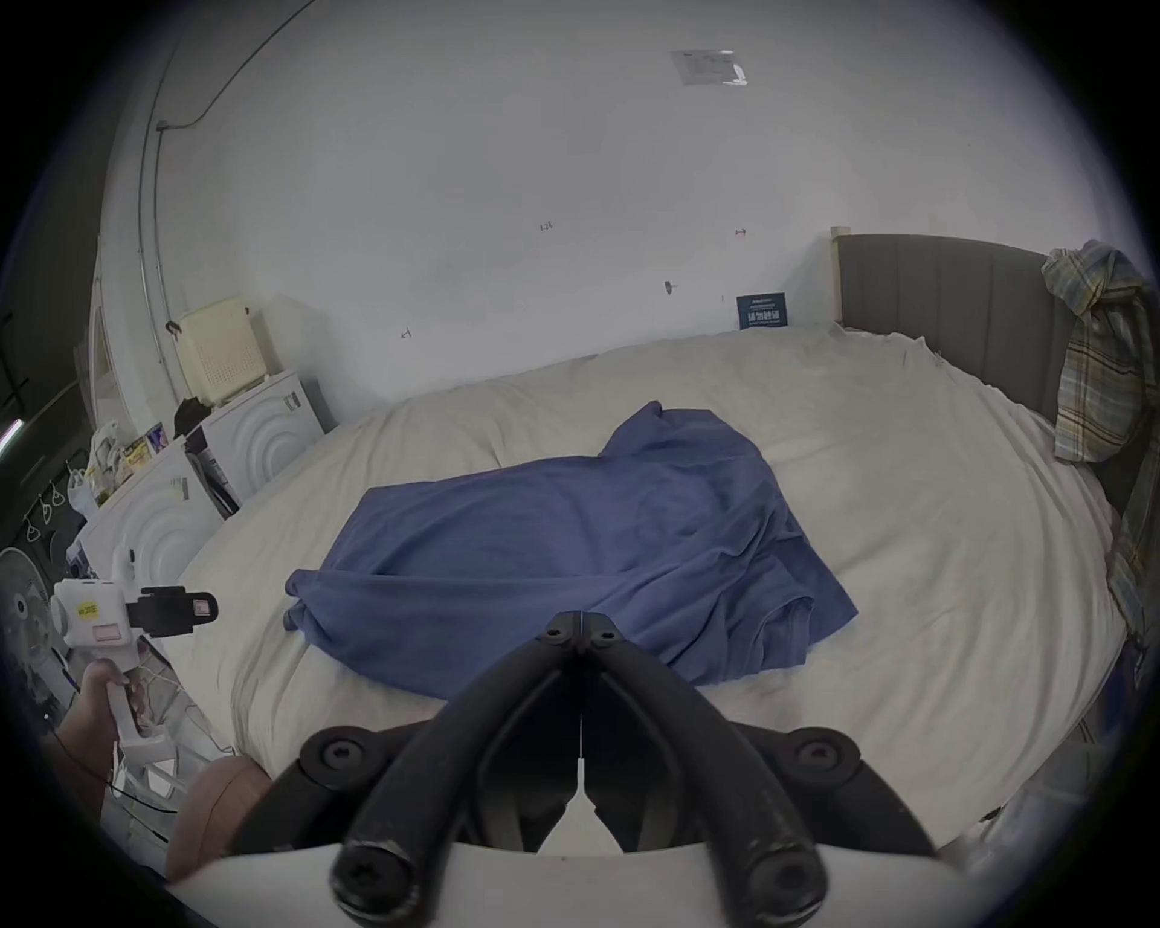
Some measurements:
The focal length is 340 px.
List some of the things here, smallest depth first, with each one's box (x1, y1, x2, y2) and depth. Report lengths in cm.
blue cloth: [285, 402, 856, 698], 31.8 cm
dark blue box: [736, 292, 788, 329], 96.6 cm

